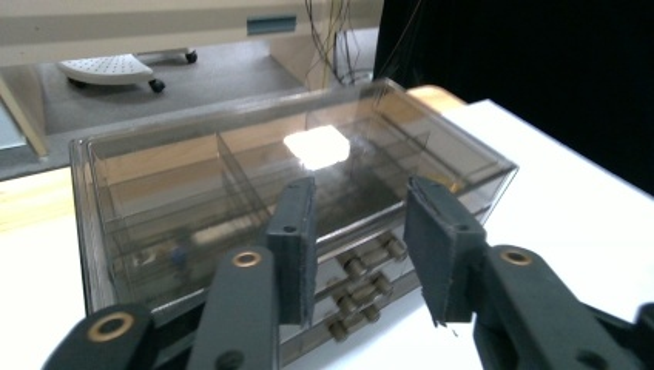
Please tell me the depth of pixel 340,304 as seen from the camera.

0.184 m

Depth-wise, how much farther is pixel 528,216 than pixel 338,105?

0.066 m

The drawer knobs located at 353,269: less than 0.08 m from camera?

no

Could you check which is nearer to the camera, pixel 432,341 or pixel 242,53?

pixel 432,341

closer to camera: pixel 238,99 or pixel 321,114?

pixel 321,114

